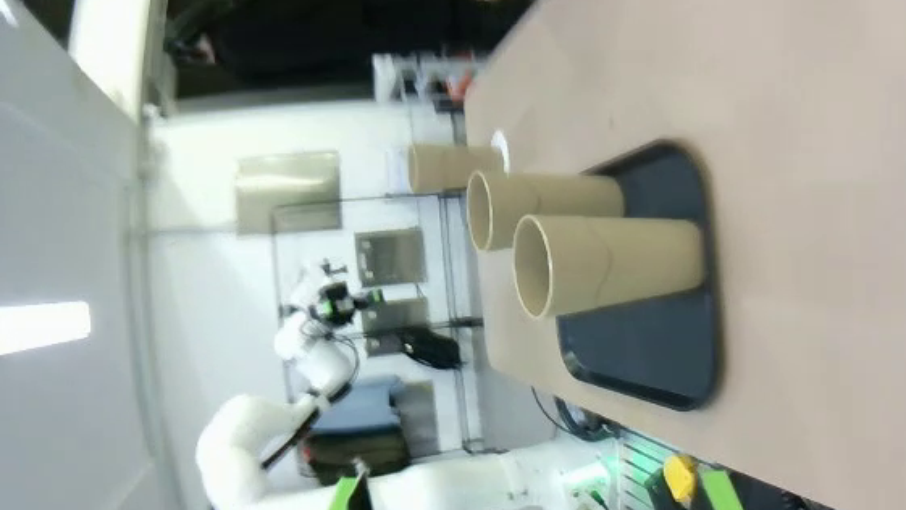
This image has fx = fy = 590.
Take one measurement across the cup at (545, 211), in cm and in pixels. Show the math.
Actual size ≈ 17.0 cm
Endpoints: (467, 211), (622, 211)
Size in pixels = 622 - 467 = 155 px
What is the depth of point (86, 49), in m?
3.123
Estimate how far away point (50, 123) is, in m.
2.244
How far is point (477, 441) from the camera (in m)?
4.558
